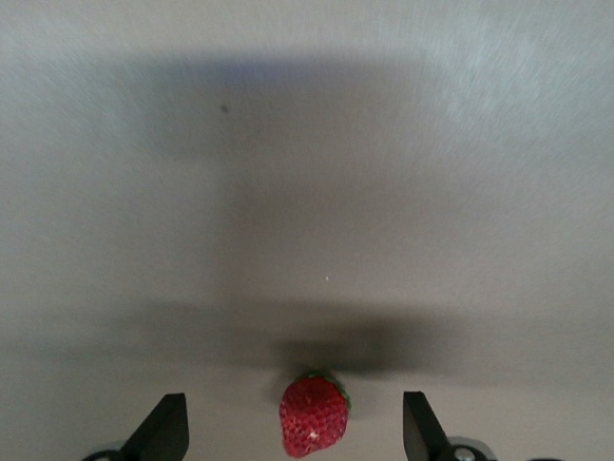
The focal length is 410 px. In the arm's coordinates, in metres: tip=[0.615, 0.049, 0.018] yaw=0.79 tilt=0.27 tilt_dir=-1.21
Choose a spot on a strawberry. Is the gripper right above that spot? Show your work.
Strawberry: pixel (315, 401)
Where the gripper would land: (305, 360)
Offset right in the picture ≈ 0.006 m
Offset up in the picture ≈ -0.011 m
Picture right, in the arm's axes = (cos(yaw), sin(yaw)) = (cos(0.79), sin(0.79)) = (0.704, 0.710)
Picture up, in the arm's axes = (-sin(yaw), cos(yaw)) = (-0.710, 0.704)
Move = offset right × picture right + offset up × picture up = 0.006 × (0.704, 0.710) + (-0.011) × (-0.710, 0.704) = (0.012, -0.003) m
Goal = tip + move = (0.615, 0.049) + (0.012, -0.003) = (0.627, 0.046) m
Length of the move = √(0.012² + (-0.003)²) = 0.012 m
Lined up (within 0.02 m)? 0.012 < 0.02, so yes
